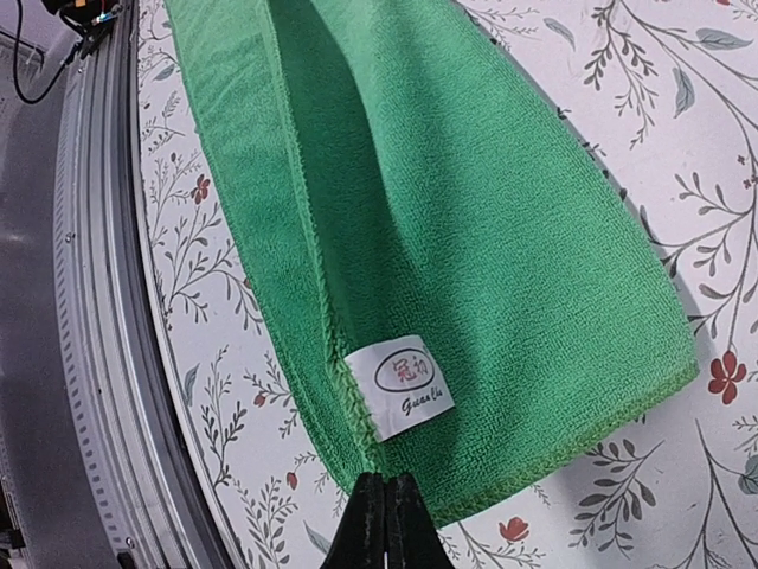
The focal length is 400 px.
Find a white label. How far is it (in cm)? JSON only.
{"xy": [398, 376], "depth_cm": 10.2}
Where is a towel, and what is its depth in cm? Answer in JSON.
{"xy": [430, 234], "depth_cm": 15.1}
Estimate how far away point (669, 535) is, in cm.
11.0
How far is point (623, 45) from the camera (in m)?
0.142
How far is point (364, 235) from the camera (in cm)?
15.6
